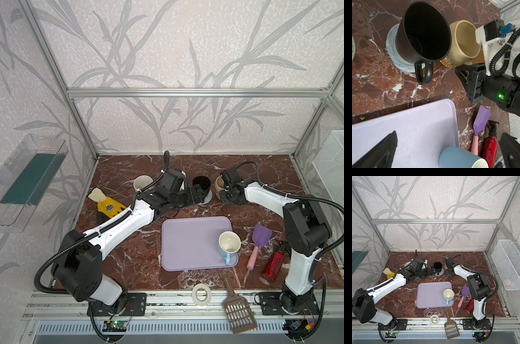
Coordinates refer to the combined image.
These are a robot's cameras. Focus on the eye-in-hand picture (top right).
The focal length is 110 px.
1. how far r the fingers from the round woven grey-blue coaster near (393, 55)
The gap is 20.2 cm.
